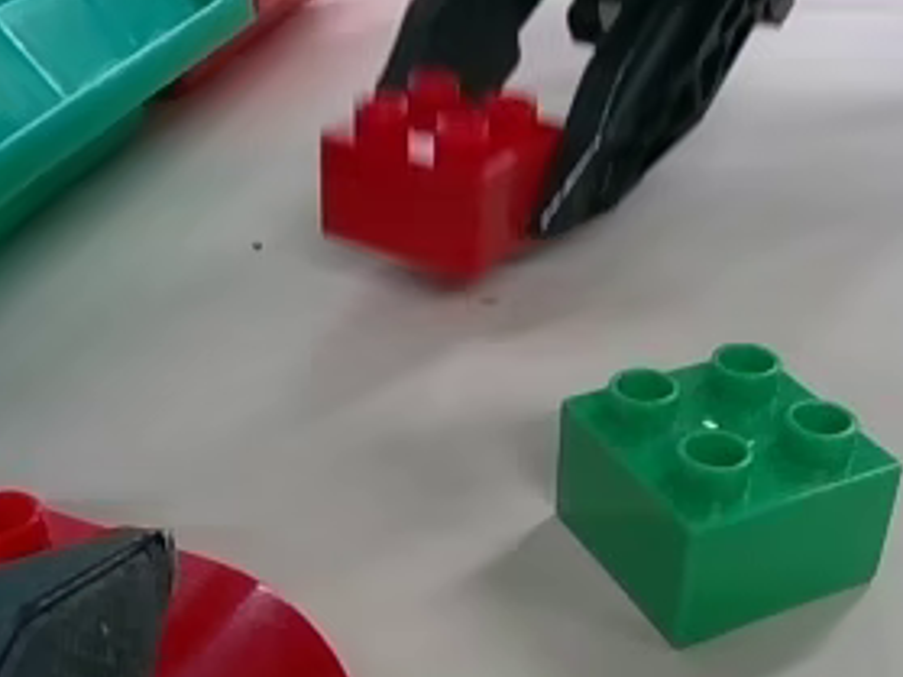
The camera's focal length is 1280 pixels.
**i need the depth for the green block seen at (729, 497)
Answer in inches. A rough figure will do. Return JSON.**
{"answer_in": 6}

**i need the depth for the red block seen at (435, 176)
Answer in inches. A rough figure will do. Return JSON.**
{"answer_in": 9}

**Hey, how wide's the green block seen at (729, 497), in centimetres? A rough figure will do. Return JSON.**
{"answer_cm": 4}

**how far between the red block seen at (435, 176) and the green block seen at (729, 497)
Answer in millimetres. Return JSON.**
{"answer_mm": 97}

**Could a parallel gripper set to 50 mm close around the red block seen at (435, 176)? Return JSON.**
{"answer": true}

